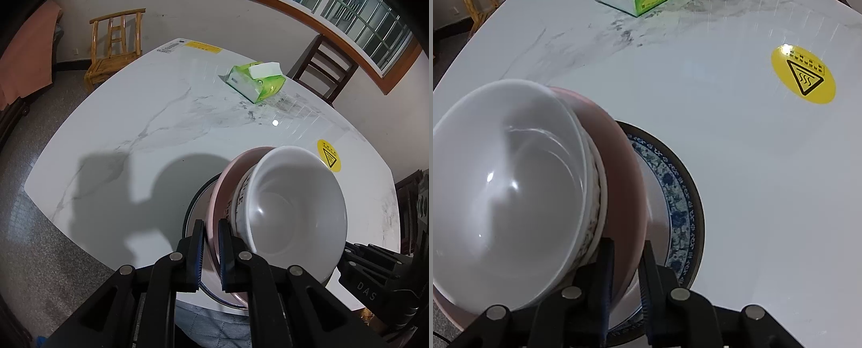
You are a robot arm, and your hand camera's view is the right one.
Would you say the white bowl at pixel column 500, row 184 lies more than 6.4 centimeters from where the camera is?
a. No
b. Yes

b. Yes

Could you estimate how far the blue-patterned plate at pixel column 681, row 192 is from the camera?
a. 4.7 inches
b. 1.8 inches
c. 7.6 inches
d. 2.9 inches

c. 7.6 inches

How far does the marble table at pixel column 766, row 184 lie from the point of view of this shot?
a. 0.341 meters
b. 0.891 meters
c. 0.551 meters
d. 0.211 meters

d. 0.211 meters

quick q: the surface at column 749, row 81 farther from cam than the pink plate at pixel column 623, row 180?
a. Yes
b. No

a. Yes

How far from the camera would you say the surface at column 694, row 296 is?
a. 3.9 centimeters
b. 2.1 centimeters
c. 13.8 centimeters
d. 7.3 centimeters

d. 7.3 centimeters

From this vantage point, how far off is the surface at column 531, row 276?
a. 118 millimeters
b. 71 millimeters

a. 118 millimeters

